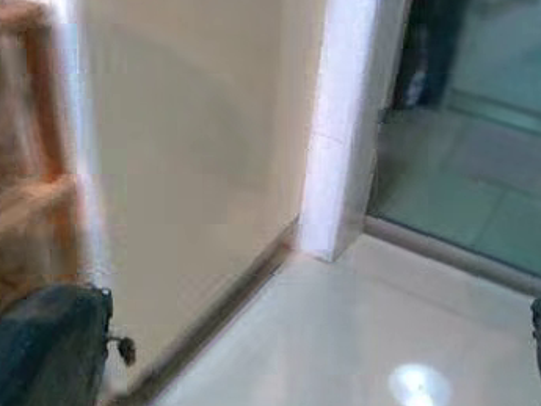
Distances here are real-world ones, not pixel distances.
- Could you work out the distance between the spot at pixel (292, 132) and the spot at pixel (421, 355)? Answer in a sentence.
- My estimate is 16.8 inches.
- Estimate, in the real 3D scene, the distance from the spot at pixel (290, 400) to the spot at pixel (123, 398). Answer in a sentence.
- It comes to 9.9 inches.
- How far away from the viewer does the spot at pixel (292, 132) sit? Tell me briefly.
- 42.4 inches, roughly.
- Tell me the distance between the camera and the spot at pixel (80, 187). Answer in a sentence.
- The spot at pixel (80, 187) sits about 27.1 inches away.
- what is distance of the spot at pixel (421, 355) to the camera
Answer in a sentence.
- It's about 40.9 inches away.
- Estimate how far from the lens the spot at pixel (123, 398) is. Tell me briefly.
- Looks like 37.1 inches.
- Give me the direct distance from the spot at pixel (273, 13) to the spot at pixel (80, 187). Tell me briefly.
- Roughly 15.2 inches.
